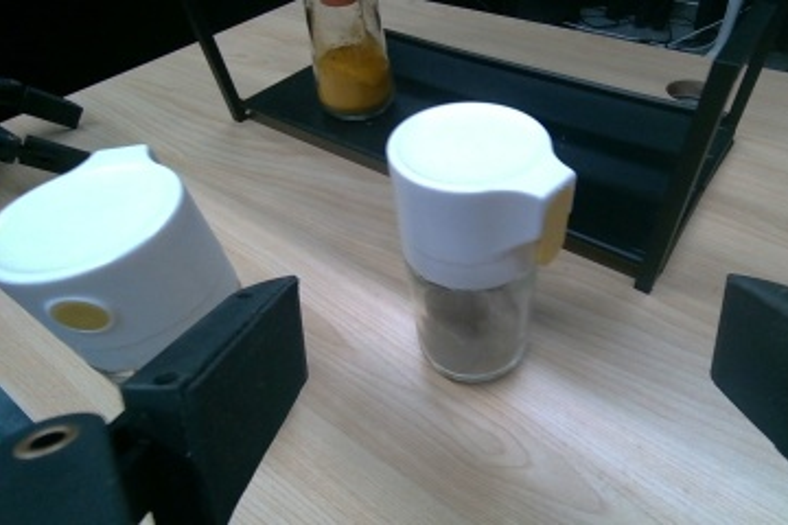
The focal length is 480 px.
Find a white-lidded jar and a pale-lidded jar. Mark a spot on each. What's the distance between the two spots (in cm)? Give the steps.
White-lidded jar: pixel (482, 180), depth ~ 15.6 cm
Pale-lidded jar: pixel (353, 77), depth ~ 38.0 cm
Offset in the image plane ~ 15.3 cm
Depth offset = 38.0 - 15.6 = 22.4 cm
Distance = sqrt(offset in the image plane**2 + depth offset**2) = sqrt(15.3**2 + 22.4**2) = 27.1 cm
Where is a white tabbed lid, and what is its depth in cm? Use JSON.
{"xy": [71, 226], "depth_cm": 14.8}
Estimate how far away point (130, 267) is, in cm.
14.1
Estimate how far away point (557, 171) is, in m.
0.158
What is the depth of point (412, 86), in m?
0.450
